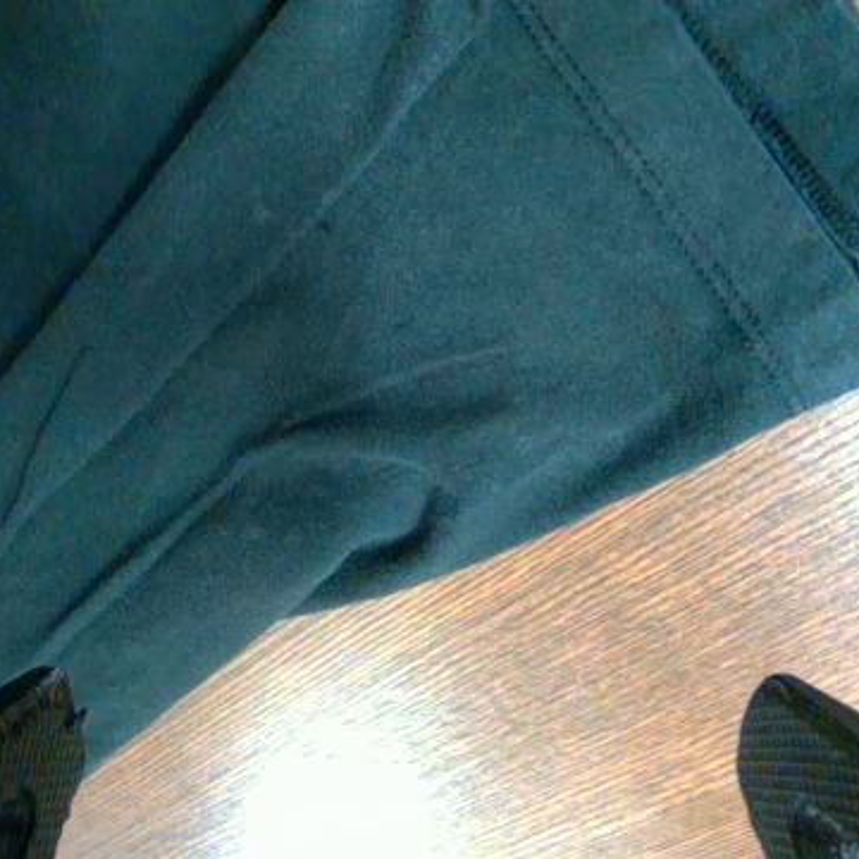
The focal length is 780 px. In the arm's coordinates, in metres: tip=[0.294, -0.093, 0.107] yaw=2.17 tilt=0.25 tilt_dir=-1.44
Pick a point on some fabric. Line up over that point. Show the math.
Fabric: at (196, 306)
Going straight down, the gripper lands at: (511, 424)
Error right in the picture ~ -0.088 m
Error up in the picture ~ 0.027 m
Picture right, in the arm's axes = (cos(yaw), sin(yaw)) = (cos(2.17), sin(2.17)) = (-0.564, 0.826)
Picture up, in the arm's axes = (-sin(yaw), cos(yaw)) = (-0.826, -0.564)
Move = error right * picture right + error up * picture up = -0.088 * (-0.564, 0.826) + 0.027 * (-0.826, -0.564) = (0.027, -0.088) m
Target = tip + move = (0.294, -0.093) + (0.027, -0.088) = (0.321, -0.181) m
Length of the move = sqrt(0.027**2 + (-0.088)**2) = 0.092 m
Already lined up (within 0.02 m)? 0.092 >= 0.02, so no
